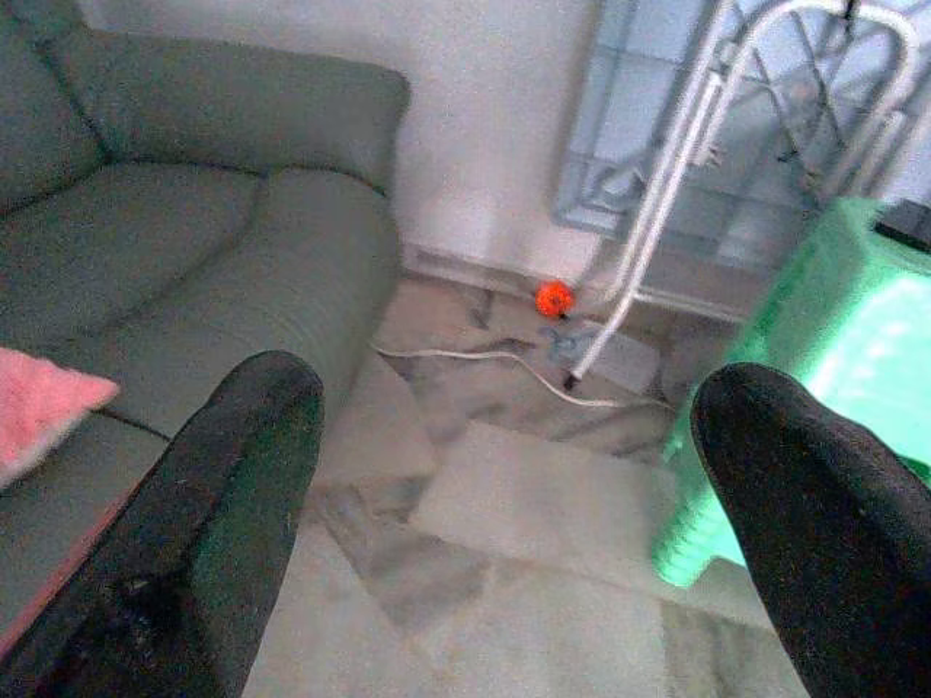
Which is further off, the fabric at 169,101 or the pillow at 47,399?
the fabric
